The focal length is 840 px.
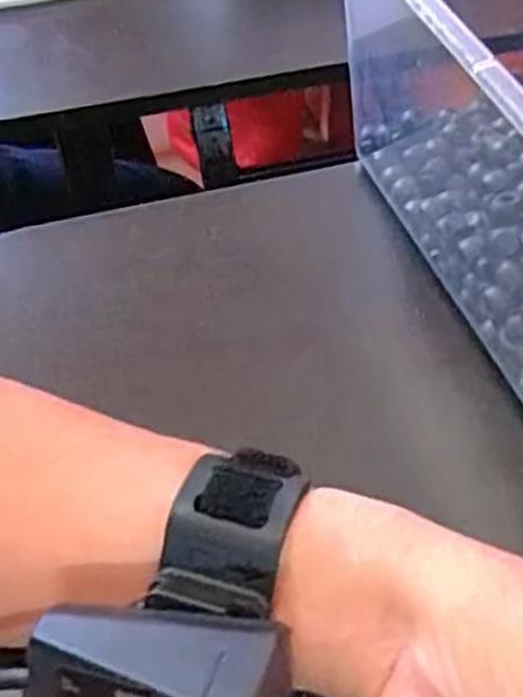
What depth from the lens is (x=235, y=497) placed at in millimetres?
262

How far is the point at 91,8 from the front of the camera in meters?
0.542

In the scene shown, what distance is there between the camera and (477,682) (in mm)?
218

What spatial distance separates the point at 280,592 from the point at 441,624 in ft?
0.156

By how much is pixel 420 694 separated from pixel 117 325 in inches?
8.55

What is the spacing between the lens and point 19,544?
269 millimetres

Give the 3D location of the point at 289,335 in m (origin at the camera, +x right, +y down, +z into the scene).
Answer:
(0.013, -0.007, 0.384)

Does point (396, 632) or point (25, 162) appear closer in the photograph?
point (396, 632)

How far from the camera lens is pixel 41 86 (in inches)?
18.90

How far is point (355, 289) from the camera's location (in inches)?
15.39

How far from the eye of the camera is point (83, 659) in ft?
0.754

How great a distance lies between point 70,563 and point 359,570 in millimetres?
88

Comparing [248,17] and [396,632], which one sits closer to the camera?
[396,632]

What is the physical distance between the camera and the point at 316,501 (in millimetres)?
262

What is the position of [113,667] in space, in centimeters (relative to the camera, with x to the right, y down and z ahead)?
(-3.7, 7.9, 22.7)

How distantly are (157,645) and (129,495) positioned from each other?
0.169 feet

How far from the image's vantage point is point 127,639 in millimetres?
234

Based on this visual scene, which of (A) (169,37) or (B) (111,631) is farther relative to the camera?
(A) (169,37)

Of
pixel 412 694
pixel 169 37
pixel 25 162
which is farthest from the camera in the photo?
pixel 25 162

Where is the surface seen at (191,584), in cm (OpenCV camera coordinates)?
(-2.0, 6.7, 25.6)

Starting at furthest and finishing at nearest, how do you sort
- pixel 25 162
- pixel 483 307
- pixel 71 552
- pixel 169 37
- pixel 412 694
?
pixel 25 162, pixel 169 37, pixel 483 307, pixel 71 552, pixel 412 694

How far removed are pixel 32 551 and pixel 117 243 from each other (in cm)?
18.5

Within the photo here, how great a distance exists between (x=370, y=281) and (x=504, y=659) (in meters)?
0.209
